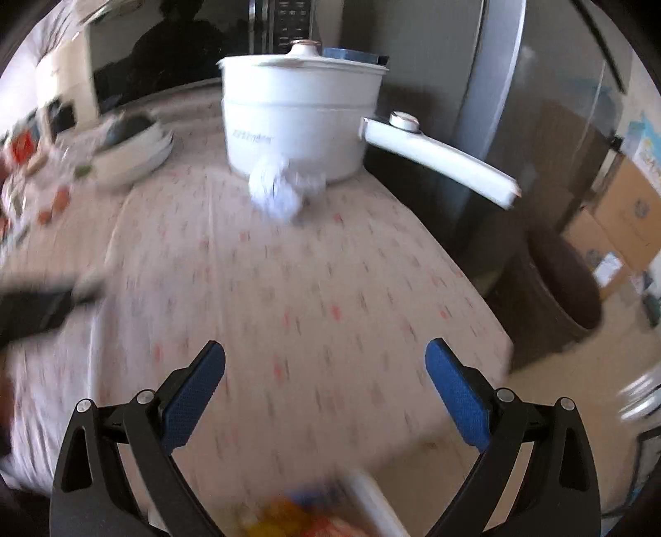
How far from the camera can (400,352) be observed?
0.634 ft

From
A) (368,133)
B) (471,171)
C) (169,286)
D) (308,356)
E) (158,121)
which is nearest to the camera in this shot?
(308,356)

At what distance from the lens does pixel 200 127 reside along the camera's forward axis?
43.6cm

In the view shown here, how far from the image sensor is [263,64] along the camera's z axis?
7.69 inches

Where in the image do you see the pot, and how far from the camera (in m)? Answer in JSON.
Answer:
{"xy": [297, 115], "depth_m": 0.248}

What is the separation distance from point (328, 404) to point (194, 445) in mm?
101

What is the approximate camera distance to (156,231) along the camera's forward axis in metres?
0.258

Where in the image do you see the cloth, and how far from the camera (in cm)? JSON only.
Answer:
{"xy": [314, 289], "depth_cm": 22.8}

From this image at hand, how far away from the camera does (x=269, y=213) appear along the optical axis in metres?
0.288

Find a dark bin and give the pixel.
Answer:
(557, 289)

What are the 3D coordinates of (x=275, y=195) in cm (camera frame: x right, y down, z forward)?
(-5.0, -7.9, 24.7)

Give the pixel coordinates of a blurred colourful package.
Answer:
(314, 512)

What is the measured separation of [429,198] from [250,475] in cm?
48.4

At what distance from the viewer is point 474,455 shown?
0.136 m

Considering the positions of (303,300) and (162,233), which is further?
(162,233)

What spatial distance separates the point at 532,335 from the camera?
12.87 inches

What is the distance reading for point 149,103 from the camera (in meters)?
0.340

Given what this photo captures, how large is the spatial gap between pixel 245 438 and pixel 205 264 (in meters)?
0.166

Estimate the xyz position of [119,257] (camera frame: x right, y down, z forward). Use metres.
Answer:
(-0.241, -0.018, 0.226)

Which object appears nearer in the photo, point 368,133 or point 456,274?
point 456,274

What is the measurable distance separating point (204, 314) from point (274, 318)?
61 millimetres
